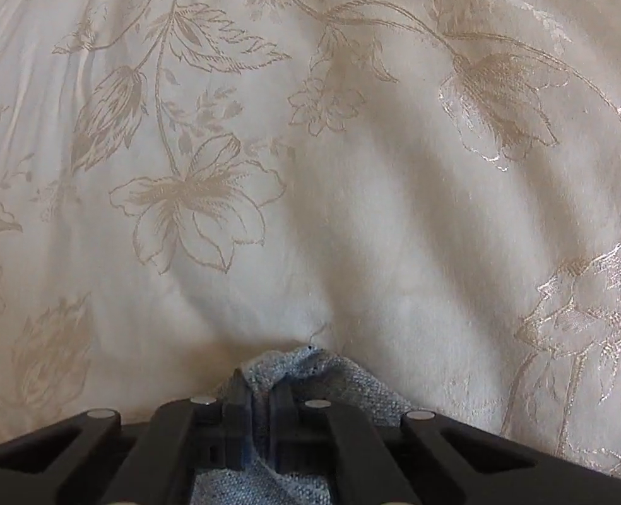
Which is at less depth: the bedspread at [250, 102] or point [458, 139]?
point [458, 139]

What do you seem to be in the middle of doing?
I seem to be picking up or moving a piece of blue-grey cloth.

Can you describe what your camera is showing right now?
My black gripper is pinching a piece of blue-grey fabric above a shiny cream cloth patterned with flowers and leaves.

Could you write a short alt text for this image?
A black gripper holds blue-grey fabric over a cream floral cloth.

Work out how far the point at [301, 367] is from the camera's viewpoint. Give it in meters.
about 0.135 meters

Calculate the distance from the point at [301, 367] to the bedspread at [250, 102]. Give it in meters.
about 0.115 meters

